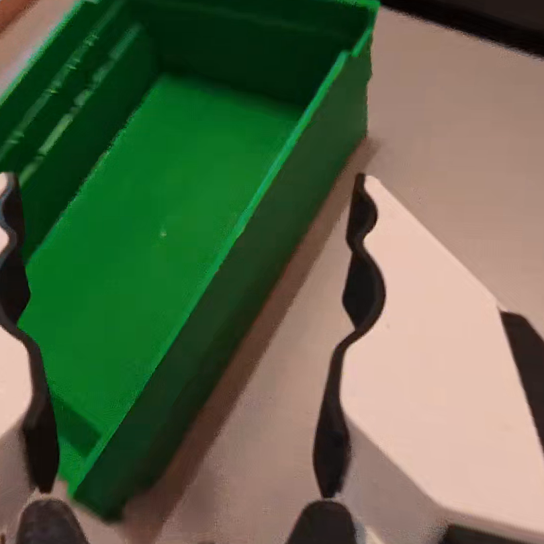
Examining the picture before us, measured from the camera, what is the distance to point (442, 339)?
8.9 centimetres

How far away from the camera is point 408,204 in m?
0.349

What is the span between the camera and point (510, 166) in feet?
1.128

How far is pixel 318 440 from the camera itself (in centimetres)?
8.4

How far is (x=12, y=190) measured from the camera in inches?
4.35

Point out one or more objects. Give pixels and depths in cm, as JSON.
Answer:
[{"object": "green bin", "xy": [211, 22], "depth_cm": 36.1}]

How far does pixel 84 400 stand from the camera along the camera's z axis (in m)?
0.348

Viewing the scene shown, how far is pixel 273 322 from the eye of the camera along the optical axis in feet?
1.116
